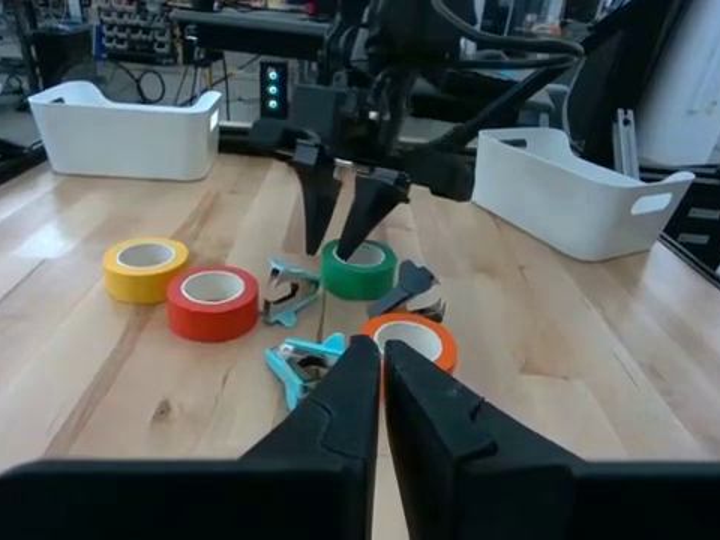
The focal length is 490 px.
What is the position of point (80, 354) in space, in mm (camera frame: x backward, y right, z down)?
(-249, -148, 45)

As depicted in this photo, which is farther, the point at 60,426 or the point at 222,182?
the point at 222,182

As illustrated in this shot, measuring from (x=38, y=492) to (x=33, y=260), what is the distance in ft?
1.177

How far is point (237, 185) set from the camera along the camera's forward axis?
50.9cm

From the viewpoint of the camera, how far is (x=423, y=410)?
2.86 inches

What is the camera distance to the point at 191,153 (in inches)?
19.48

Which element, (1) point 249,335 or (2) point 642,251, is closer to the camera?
(1) point 249,335

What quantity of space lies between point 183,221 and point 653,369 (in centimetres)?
36.0

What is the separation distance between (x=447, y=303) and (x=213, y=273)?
6.24 inches

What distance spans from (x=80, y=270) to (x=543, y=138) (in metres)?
0.478

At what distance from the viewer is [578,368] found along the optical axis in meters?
0.290

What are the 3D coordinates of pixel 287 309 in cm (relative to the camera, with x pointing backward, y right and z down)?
(-30.9, -4.7, 2.5)

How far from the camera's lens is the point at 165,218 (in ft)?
1.354

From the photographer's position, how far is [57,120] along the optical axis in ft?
1.511

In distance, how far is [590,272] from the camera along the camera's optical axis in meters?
0.409

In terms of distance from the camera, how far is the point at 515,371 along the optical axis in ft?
0.919

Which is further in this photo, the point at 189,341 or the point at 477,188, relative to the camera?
the point at 477,188

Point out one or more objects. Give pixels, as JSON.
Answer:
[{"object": "green roll", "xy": [357, 269]}]
